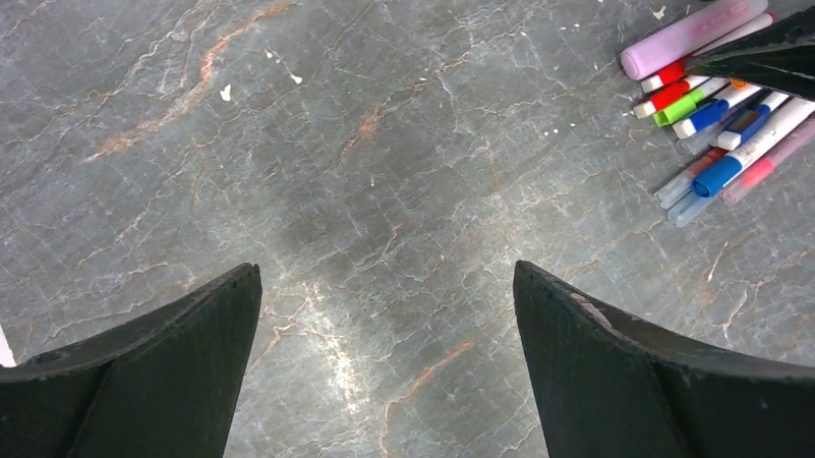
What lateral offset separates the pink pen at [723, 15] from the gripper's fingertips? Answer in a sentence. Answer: I'd say 243 mm right.
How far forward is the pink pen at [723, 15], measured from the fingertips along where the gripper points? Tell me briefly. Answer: Approximately 227 mm.
